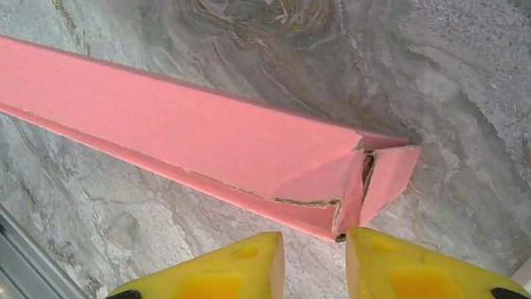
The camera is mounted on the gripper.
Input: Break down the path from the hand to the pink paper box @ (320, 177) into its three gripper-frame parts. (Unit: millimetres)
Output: I'd say 1 millimetre right, 8 millimetres up and 17 millimetres forward.
